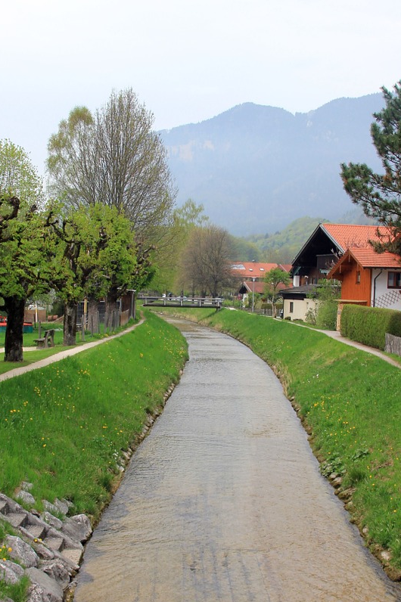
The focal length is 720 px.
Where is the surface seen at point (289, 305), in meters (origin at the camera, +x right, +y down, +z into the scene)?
(8.25, 0.50, 67.70)

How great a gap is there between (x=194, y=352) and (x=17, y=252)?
96.7 feet

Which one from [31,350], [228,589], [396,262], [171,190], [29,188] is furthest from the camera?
[171,190]

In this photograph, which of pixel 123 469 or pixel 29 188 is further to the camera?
pixel 29 188

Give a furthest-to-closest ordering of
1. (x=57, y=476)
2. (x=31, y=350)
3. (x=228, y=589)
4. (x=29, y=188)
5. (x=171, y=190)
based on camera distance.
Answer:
(x=171, y=190) > (x=31, y=350) > (x=29, y=188) > (x=57, y=476) > (x=228, y=589)

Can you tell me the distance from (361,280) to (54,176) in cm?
2853

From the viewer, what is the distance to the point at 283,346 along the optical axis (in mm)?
47922

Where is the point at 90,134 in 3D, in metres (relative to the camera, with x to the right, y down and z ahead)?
(-8.39, -12.61, 56.12)

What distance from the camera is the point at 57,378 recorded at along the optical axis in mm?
22048

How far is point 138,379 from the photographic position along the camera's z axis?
2948cm

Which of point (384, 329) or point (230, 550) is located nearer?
point (230, 550)

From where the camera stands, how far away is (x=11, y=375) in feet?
71.8

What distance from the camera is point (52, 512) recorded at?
539 inches

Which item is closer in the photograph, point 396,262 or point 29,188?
point 29,188

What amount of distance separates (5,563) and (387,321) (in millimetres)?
26571

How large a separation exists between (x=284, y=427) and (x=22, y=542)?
14606 millimetres

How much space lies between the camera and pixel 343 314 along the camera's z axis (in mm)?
43615

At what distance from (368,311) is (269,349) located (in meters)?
14.1

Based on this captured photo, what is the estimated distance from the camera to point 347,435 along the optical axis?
20753 millimetres

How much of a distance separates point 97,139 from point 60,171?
855cm

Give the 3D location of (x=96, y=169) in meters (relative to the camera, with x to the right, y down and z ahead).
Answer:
(-7.81, -9.78, 55.11)

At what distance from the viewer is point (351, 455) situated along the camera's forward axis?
18957mm

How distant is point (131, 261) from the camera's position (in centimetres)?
4433
